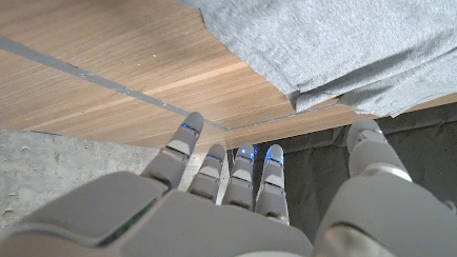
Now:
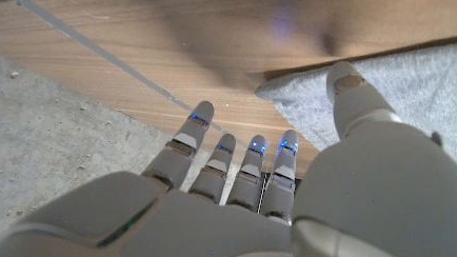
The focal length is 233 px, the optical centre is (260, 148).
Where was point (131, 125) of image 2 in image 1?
[56, 144]
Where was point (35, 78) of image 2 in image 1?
out of view
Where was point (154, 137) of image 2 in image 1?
[92, 150]
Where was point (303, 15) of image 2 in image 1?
out of view
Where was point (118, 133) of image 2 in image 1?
[43, 157]
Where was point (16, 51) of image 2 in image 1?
out of view
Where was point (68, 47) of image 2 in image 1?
out of view
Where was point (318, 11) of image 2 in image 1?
out of view
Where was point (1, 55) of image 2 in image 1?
out of view
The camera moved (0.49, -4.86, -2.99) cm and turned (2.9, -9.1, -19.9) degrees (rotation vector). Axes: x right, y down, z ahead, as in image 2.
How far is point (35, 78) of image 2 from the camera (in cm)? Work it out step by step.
Match in image 1: out of view, so can't triangulate
Estimated depth ≈ 34.6 cm
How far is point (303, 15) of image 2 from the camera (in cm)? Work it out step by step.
Match in image 1: out of view, so can't triangulate
Estimated depth ≈ 12.6 cm
